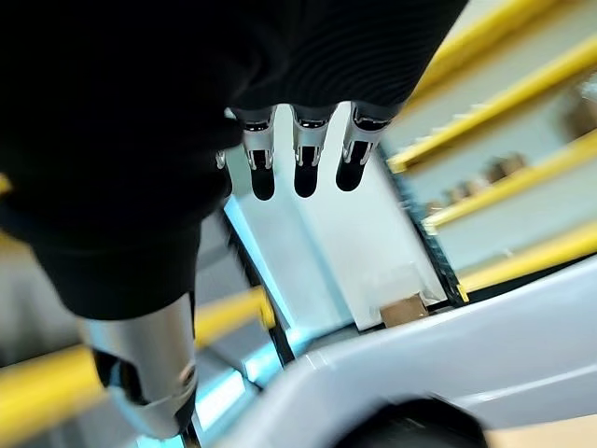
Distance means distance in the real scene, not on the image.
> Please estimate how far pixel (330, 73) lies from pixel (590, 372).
32.2 centimeters.
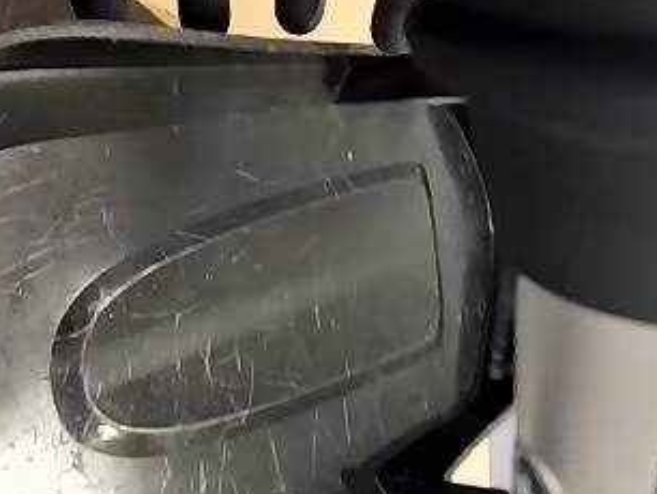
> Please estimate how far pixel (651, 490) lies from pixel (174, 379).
10.4 centimeters.
